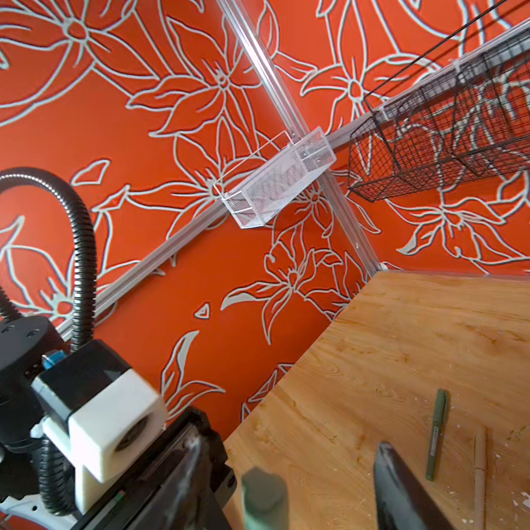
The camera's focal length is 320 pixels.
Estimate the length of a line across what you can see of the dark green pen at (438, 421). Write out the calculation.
Actual span ≈ 13.3 cm
Opposite edges: (431, 480), (443, 389)
Apparent span = sqrt((443 - 431)^2 + (480 - 389)^2) = 92 px
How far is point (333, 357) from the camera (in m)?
0.788
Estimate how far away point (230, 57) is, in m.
0.801
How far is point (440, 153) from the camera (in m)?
0.619
